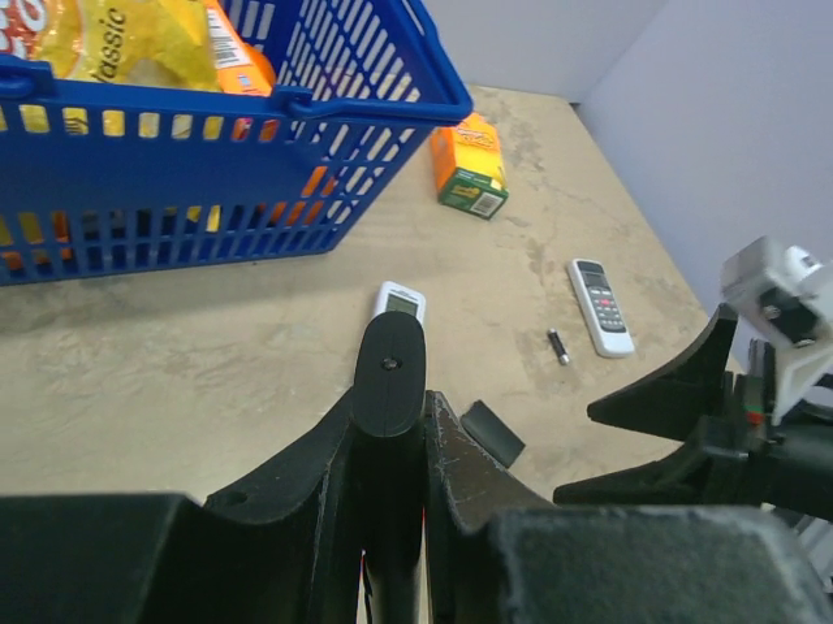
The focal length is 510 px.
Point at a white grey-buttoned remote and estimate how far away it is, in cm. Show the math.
Location: (600, 304)
Edges: (581, 259), (618, 358)
Span in the image = √((618 − 581)² + (358 − 259)²) = 106 px
Actual span ≈ 13.5 cm
Distance = focal length × actual span / span in the image = 510 × 13.5 / 106 = 65.0 cm
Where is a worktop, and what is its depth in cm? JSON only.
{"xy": [195, 378], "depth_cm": 38.1}
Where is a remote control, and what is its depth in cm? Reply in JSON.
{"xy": [401, 300], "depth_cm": 48.0}
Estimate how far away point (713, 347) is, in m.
0.30
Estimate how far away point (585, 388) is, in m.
0.56
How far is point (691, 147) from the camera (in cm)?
78.7
